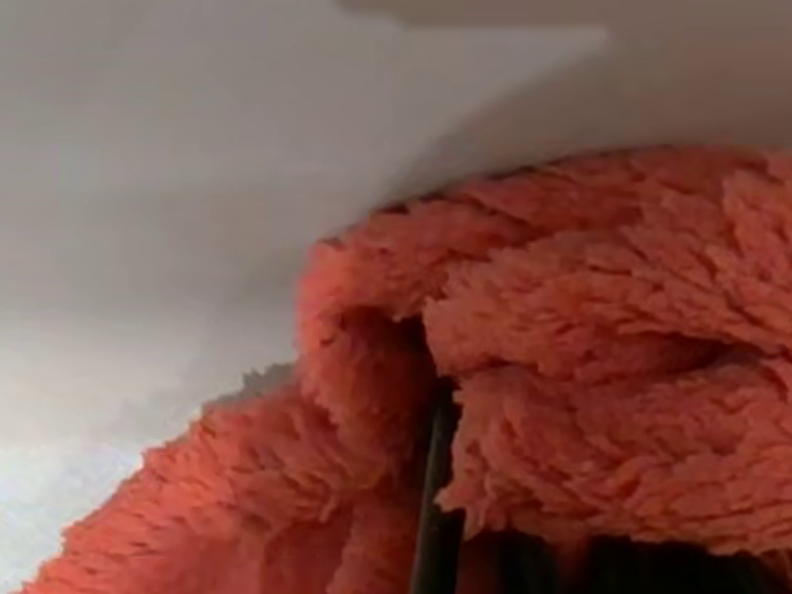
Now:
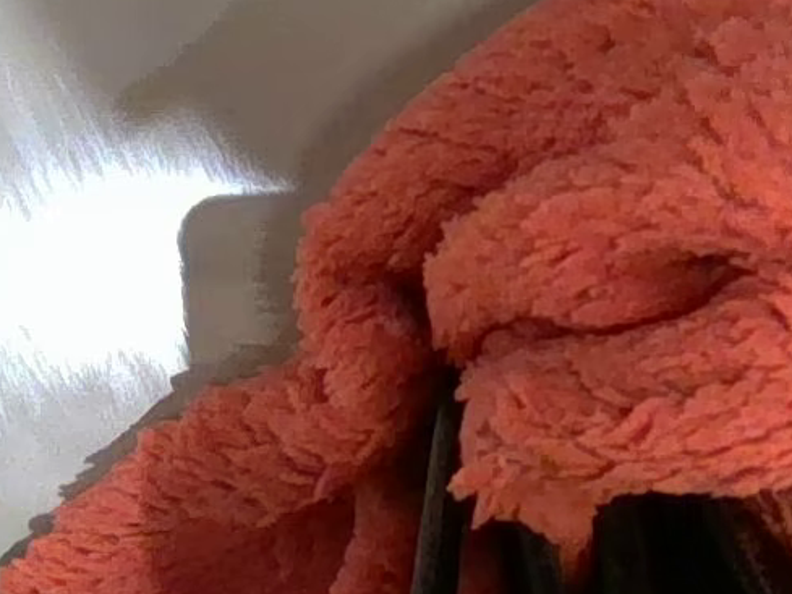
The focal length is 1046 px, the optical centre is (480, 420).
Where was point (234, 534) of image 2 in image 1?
moved
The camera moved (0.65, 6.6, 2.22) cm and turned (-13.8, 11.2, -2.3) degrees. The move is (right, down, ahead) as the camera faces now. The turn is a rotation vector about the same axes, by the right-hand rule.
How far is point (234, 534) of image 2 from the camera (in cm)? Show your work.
Same point in image 1: it moved, so can't triangulate
Depth ≈ 12.5 cm
